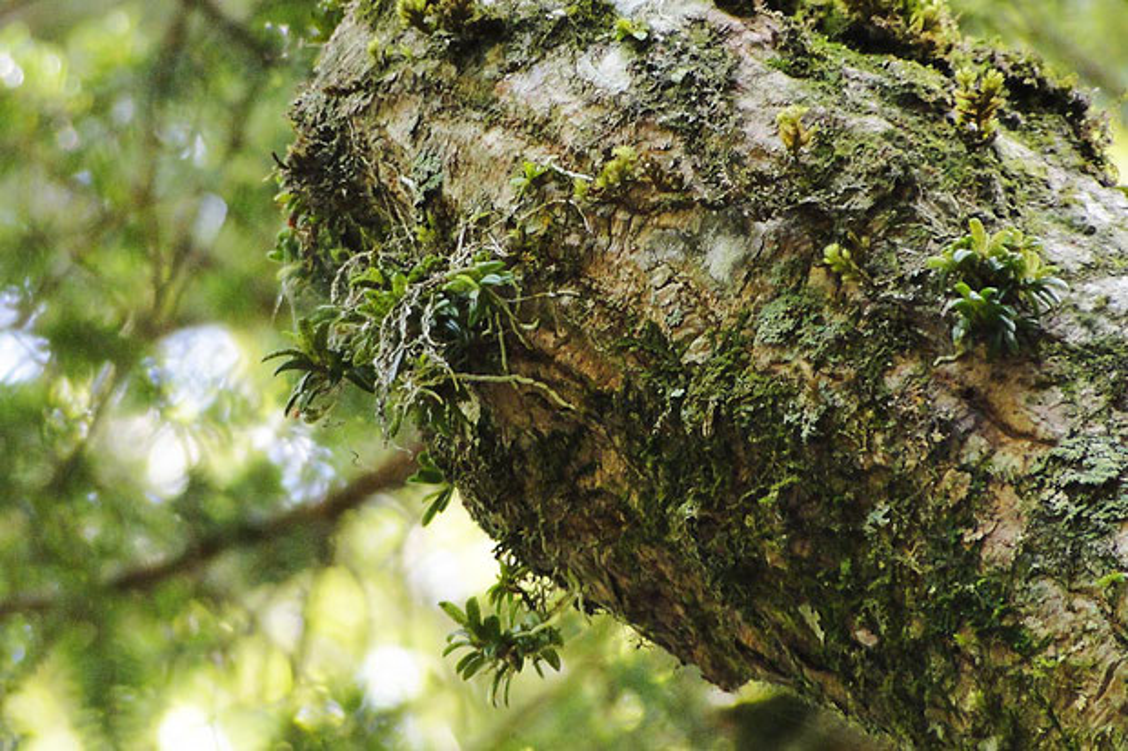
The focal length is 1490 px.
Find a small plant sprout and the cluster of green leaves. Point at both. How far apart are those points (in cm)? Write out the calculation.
Small plant sprout: pixel (996, 288), depth: about 50.6 cm
Cluster of green leaves: pixel (406, 333), depth: about 58.4 cm
Gap across the image: about 20.8 cm
Depth gap = 58.4 - 50.6 = 7.8 cm
Distance = sqrt(gap across the image^2 + depth gap^2) = sqrt(20.8^2 + 7.8^2) = 22.2 cm
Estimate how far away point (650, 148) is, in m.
0.576
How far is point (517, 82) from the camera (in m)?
0.617
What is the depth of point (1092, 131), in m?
0.609
